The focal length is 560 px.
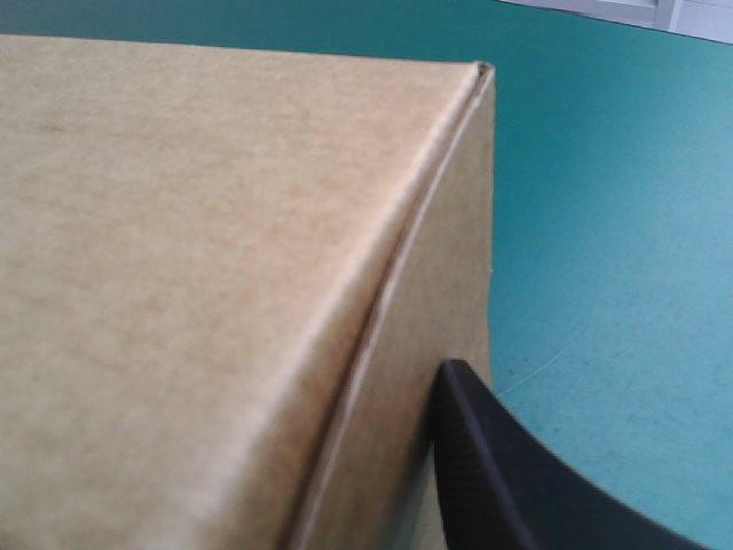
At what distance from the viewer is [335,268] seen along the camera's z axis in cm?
7.4

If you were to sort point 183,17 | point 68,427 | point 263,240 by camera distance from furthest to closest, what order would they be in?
point 183,17 > point 263,240 > point 68,427

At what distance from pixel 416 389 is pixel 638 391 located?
17.9cm

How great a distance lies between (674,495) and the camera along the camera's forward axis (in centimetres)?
21.3

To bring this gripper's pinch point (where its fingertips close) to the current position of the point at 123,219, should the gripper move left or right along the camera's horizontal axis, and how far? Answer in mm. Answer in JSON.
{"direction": "left", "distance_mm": 40}

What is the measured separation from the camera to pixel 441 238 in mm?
101

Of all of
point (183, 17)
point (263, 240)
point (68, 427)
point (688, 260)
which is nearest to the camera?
point (68, 427)

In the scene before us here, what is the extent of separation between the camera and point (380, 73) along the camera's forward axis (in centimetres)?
12.4

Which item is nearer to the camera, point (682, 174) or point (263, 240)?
point (263, 240)

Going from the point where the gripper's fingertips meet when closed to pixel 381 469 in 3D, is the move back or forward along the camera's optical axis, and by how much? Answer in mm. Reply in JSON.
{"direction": "back", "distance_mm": 38}

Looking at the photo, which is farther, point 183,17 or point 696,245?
point 183,17

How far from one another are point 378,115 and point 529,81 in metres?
0.313

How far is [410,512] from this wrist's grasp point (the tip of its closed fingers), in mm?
24

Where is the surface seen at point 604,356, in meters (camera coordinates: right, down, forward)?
(0.105, 0.048, 0.251)

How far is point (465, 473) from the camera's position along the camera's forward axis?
0.088m

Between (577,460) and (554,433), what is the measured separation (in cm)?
1.3

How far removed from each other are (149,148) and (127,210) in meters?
0.018

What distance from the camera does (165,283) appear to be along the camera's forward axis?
75 millimetres

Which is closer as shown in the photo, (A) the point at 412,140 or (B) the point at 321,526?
(B) the point at 321,526

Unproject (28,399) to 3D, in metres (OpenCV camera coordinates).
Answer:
(-0.038, 0.017, 0.064)

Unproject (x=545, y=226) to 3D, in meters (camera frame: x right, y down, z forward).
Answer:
(0.096, -0.012, 0.302)

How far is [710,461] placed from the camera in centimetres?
21.8

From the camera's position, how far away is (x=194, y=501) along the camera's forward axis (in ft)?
0.176

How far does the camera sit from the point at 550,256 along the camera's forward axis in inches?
11.40

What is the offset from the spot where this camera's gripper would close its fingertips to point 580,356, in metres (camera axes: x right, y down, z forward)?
(0.094, 0.016, 0.130)

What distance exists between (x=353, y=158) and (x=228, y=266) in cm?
3.1

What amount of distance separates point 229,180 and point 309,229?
21 millimetres
